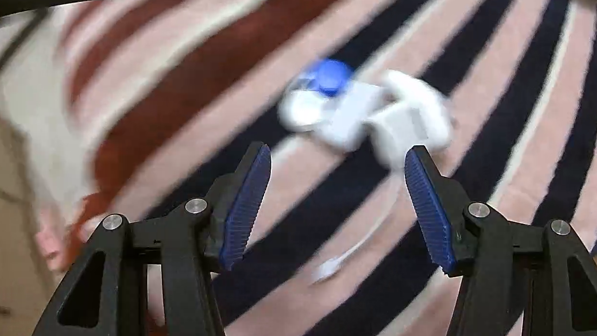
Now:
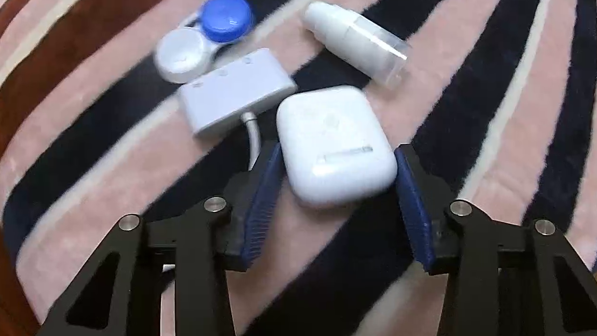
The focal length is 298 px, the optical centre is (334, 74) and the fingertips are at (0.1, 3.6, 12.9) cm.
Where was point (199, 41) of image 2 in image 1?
[319, 99]
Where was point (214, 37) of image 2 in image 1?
[327, 94]
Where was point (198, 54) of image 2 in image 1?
[319, 108]
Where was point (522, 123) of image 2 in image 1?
[539, 144]
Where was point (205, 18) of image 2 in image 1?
[319, 80]
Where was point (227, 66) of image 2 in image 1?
[331, 116]
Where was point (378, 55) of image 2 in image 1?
[434, 107]
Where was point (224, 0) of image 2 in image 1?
[329, 66]
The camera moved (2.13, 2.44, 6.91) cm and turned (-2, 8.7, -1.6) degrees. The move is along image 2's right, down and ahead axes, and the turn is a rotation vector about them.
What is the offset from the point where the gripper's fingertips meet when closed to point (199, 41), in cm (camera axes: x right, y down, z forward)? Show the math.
Match in image 1: (319, 99)
Lens distortion: too large to triangulate
Depth: about 14.1 cm
Right of the camera: about -6.9 cm
Down from the camera: about -1.7 cm
Offset = (right, down, depth) - fingertips = (-6.9, -1.7, 14.1) - (0.1, 3.6, 12.9) = (-7.0, -5.3, 1.2) cm
Between the fingers? no
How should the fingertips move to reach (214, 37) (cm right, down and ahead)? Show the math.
Match in image 1: (327, 94)
Lens distortion: too large to triangulate
Depth: about 14.7 cm
Right of the camera: about -6.3 cm
Down from the camera: about -1.9 cm
Offset = (right, down, depth) - fingertips = (-6.3, -1.9, 14.7) - (0.1, 3.6, 12.9) = (-6.4, -5.5, 1.8) cm
Between the fingers? no
